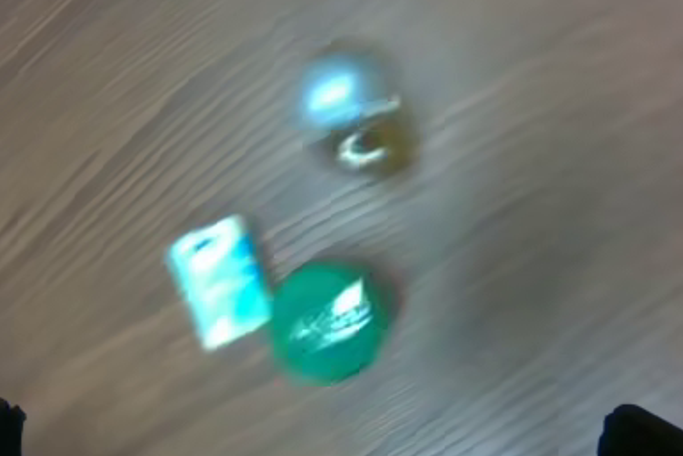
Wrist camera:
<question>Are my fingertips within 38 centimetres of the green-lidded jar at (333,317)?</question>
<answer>yes</answer>
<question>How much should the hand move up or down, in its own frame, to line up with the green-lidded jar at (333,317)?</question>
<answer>down: 10.5 centimetres</answer>
